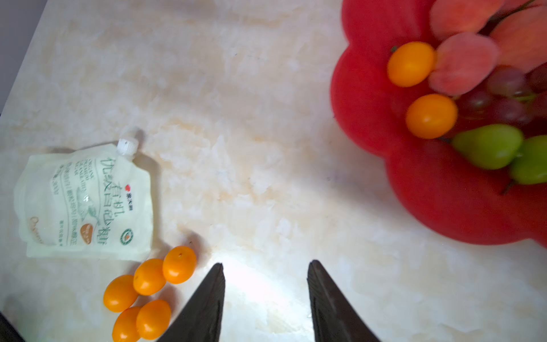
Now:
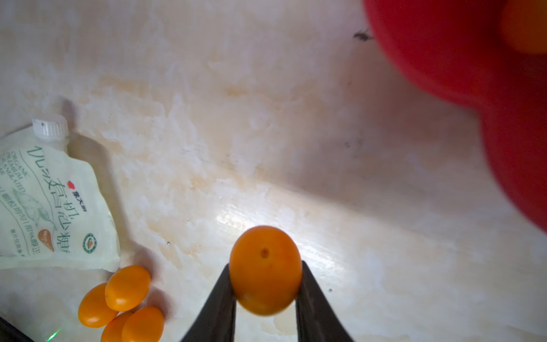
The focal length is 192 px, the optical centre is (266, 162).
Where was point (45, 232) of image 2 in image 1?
[88, 225]
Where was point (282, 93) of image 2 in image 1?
[289, 142]
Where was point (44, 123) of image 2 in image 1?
[127, 142]
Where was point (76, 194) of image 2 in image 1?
[129, 195]
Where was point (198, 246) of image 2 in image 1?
[214, 247]
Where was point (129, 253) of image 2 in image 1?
[155, 250]
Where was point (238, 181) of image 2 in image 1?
[253, 197]
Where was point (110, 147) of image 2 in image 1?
[163, 165]
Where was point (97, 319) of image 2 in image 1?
[118, 302]
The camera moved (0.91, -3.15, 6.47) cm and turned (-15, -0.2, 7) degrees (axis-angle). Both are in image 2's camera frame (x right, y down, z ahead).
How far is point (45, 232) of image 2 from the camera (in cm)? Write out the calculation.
Same point in image 1: (88, 225)
Lens distortion: small
Without the rotation = (88, 225) rotated by (15, 0.2, -7) degrees = (106, 192)
Disparity in x = 106 - 45 = 61 px
Pixels from centre = 106 - 266 = -160 px
Depth = (focal length * move right - pixels from centre * move ahead) / disparity = (192 * 0.91 - (-160) * 6.47) / 61 = (174.72 - (-1035.2)) / 61 = 1209.92 / 61 = 19.8 cm
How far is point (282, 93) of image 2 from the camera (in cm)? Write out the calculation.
Same point in image 1: (289, 142)
Lens distortion: small
Without the rotation = (289, 142) rotated by (15, 0.2, -7) degrees = (285, 86)
Disparity in y = 86 - 93 = -7 px, too small to triangulate
Depth ~ 12.8 cm
